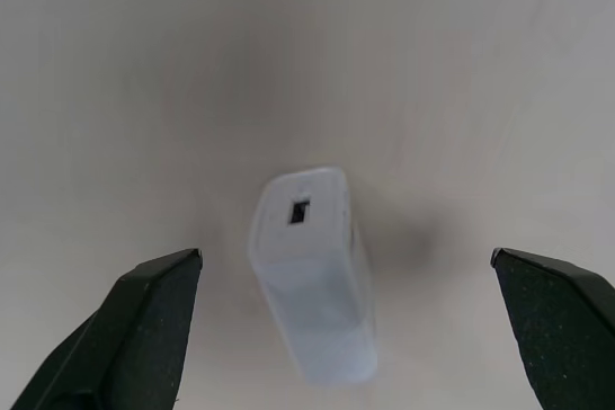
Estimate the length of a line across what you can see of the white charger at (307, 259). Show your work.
Real size ≈ 5.6 cm
Endpoints: (286, 173), (337, 383)
Size in pixels = √((337 - 286)² + (383 - 173)²) = 216 px
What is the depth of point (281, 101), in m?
0.101
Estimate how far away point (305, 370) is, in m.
0.114
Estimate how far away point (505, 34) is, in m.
0.091
